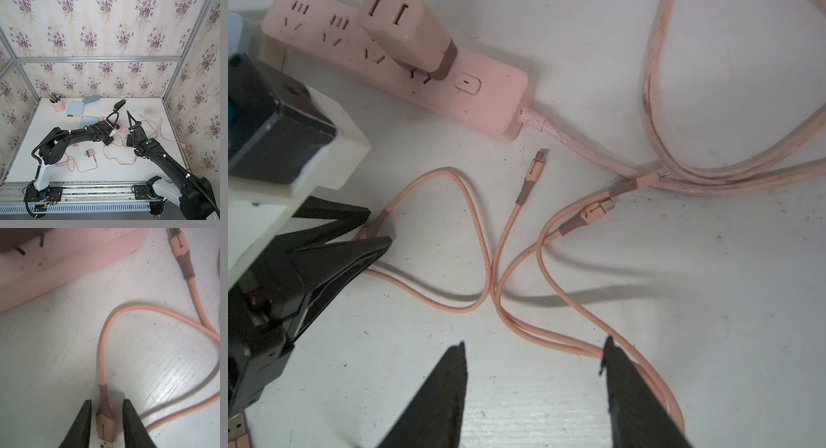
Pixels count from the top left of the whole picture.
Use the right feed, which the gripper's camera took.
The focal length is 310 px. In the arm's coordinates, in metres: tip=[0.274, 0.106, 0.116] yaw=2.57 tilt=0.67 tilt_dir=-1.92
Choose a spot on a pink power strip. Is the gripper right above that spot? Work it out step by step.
Pink power strip: pixel (469, 98)
Where the gripper would land: (563, 304)
Error right in the image: about -0.059 m
Error up in the image: about 0.125 m
Image right, in the arm's axes = (cos(yaw), sin(yaw)) = (cos(2.57), sin(2.57)) = (-0.841, 0.541)
Image up, in the arm's axes = (-sin(yaw), cos(yaw)) = (-0.541, -0.841)
Move = error right * image right + error up * image up = -0.059 * (-0.841, 0.541) + 0.125 * (-0.541, -0.841) = (-0.018, -0.137) m
Target = tip + move = (0.274, 0.106) + (-0.018, -0.137) = (0.256, -0.031) m
Length of the move = sqrt((-0.018)^2 + (-0.137)^2) = 0.138 m
Lined up (within 0.02 m)? 0.138 >= 0.02, so no
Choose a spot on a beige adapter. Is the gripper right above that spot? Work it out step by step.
Beige adapter: pixel (402, 37)
Where the gripper would land: (563, 304)
Error right in the image: about -0.081 m
Error up in the image: about 0.141 m
Image right, in the arm's axes = (cos(yaw), sin(yaw)) = (cos(2.57), sin(2.57)) = (-0.841, 0.541)
Image up, in the arm's axes = (-sin(yaw), cos(yaw)) = (-0.541, -0.841)
Move = error right * image right + error up * image up = -0.081 * (-0.841, 0.541) + 0.141 * (-0.541, -0.841) = (-0.008, -0.162) m
Target = tip + move = (0.274, 0.106) + (-0.008, -0.162) = (0.266, -0.056) m
Length of the move = sqrt((-0.008)^2 + (-0.162)^2) = 0.162 m
Lined up (within 0.02 m)? 0.162 >= 0.02, so no
